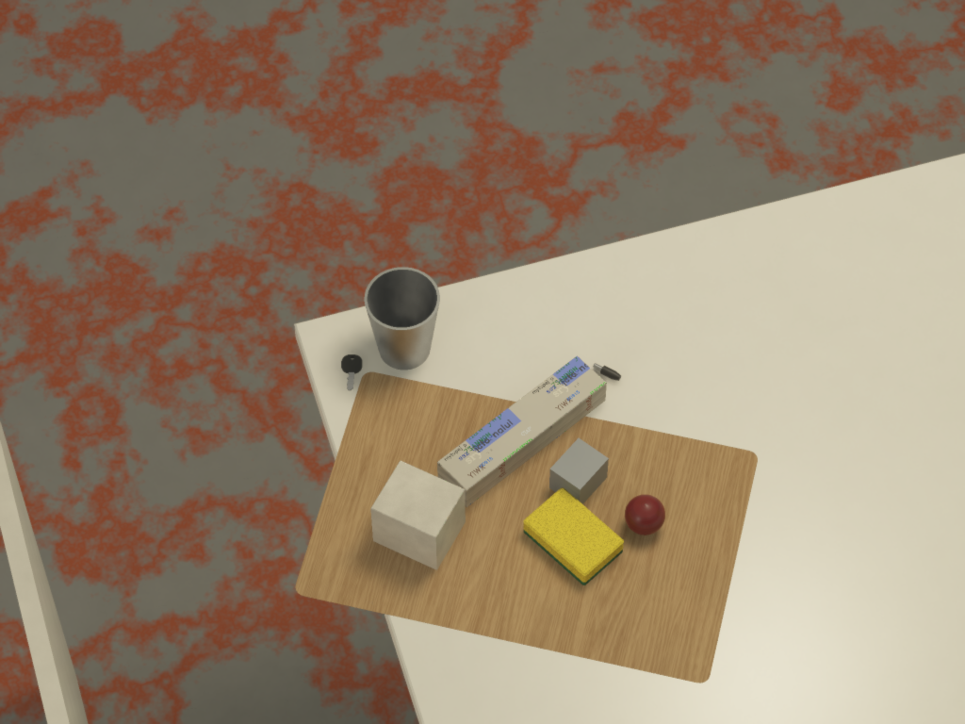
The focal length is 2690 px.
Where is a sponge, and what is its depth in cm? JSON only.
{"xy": [573, 536], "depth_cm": 278.9}
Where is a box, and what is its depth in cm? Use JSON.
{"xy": [418, 515], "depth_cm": 274.9}
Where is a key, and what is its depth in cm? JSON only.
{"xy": [351, 368], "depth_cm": 292.5}
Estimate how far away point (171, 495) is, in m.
3.654
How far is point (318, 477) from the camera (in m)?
3.668
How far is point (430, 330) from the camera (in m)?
2.872
